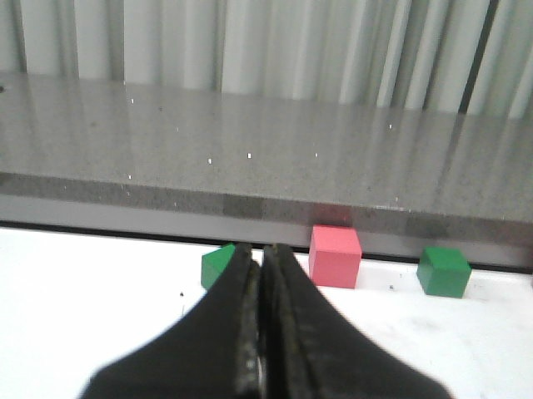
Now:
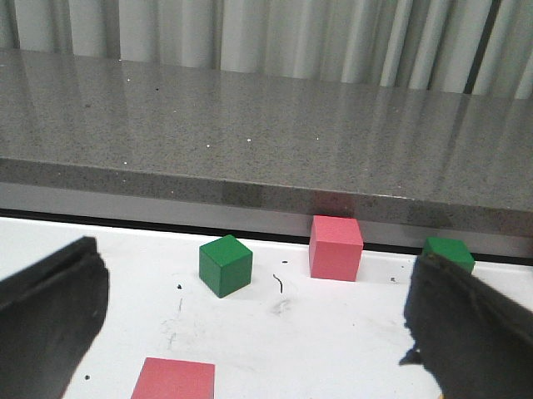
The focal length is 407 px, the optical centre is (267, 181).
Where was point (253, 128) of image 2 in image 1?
[254, 145]
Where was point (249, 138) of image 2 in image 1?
[250, 154]
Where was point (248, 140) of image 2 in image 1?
[249, 155]
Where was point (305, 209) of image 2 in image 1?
[304, 220]
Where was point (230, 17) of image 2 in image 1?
[231, 42]
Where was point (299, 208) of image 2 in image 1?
[298, 219]
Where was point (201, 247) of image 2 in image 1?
[203, 256]
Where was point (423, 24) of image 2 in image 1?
[417, 47]
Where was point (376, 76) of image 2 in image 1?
[372, 97]
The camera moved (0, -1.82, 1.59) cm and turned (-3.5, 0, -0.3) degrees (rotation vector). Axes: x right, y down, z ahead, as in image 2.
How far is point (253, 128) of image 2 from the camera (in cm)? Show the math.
Same point in image 1: (254, 145)
Lens distortion: small
With the camera's turn undone = (254, 145) rotated by (3.5, 0, 0.3) degrees = (254, 120)
Disparity in y = 120 - 128 = -8 px, too small to triangulate
Depth ≈ 73.8 cm
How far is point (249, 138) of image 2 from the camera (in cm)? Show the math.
Same point in image 1: (250, 154)
Lens distortion: small
With the camera's turn undone = (250, 154) rotated by (3.5, 0, 0.3) degrees = (250, 129)
Disparity in y = 129 - 138 = -9 px, too small to triangulate
Depth ≈ 69.7 cm
